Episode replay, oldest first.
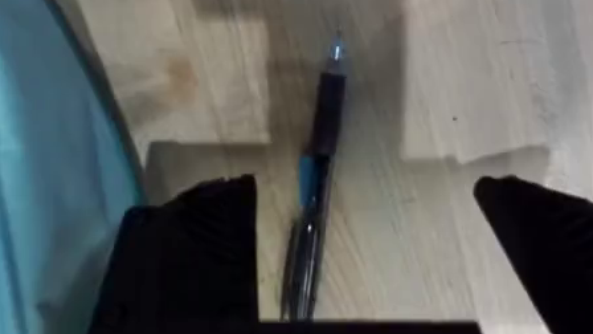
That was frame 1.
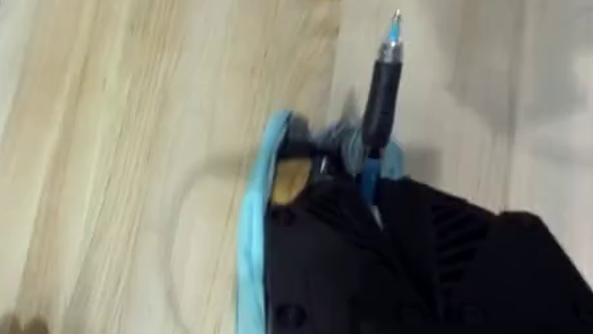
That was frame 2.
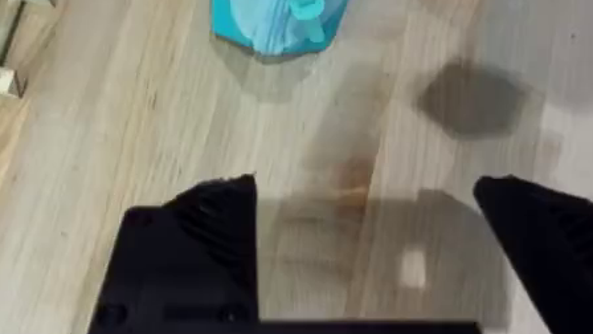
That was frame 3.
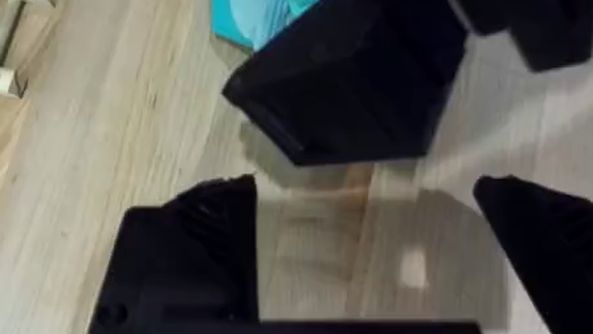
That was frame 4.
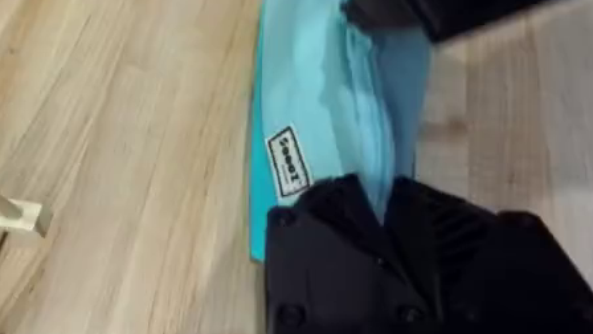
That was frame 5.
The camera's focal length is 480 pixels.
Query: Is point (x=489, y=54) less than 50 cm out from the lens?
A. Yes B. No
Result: A
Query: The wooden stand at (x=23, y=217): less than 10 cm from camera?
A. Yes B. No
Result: B
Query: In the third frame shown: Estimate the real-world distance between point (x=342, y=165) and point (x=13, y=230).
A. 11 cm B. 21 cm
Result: B
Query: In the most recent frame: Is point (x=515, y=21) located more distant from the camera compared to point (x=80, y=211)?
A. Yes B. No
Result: A
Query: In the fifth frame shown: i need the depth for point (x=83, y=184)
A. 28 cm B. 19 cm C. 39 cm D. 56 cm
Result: A
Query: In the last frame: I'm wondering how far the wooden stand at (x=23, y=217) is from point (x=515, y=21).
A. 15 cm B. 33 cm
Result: B
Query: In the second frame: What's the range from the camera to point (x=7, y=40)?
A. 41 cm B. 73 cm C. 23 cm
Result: A
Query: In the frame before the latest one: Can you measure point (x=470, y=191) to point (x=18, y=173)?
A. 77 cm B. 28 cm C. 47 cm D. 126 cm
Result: B
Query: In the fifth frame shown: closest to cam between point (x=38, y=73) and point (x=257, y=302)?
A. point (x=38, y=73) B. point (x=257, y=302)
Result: B
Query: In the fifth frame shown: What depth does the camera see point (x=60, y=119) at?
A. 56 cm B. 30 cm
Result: B
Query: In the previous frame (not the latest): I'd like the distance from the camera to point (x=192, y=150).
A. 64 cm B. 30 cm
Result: B
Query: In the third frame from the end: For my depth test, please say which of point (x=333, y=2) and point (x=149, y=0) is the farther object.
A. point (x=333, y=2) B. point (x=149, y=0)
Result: B
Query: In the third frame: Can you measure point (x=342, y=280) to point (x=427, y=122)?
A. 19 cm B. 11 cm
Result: B
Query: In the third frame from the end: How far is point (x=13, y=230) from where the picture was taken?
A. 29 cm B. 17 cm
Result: A
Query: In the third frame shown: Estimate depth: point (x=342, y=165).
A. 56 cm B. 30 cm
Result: B
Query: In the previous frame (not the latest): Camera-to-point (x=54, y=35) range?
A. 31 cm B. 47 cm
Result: A
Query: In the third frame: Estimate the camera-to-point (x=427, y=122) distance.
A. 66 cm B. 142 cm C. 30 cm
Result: C
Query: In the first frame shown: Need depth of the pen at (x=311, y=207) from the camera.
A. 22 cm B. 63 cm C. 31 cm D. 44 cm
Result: A
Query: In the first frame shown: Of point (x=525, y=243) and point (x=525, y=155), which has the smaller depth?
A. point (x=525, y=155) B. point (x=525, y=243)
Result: B
